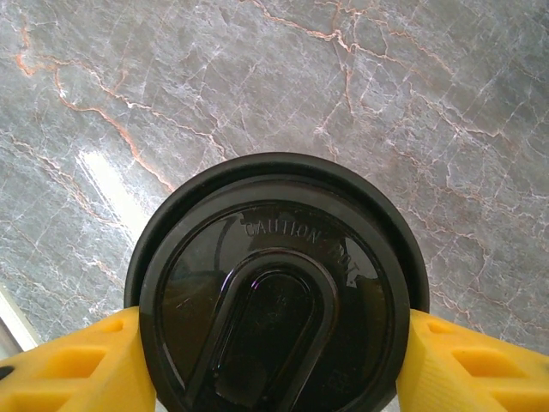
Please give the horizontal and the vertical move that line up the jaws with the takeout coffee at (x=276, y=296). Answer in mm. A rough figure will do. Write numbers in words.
One millimetre to the left; fifteen millimetres up
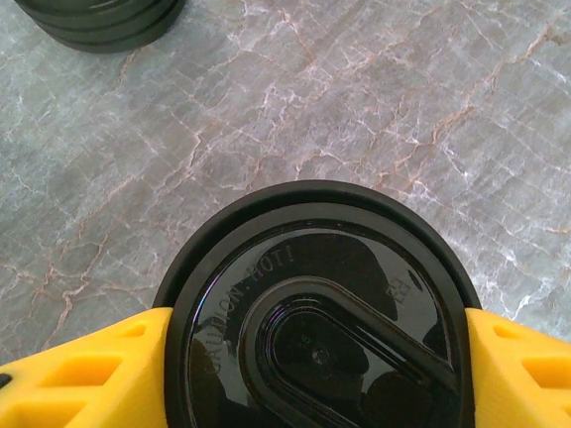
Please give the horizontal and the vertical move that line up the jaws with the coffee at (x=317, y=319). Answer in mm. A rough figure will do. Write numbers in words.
Zero millimetres to the right; six millimetres up
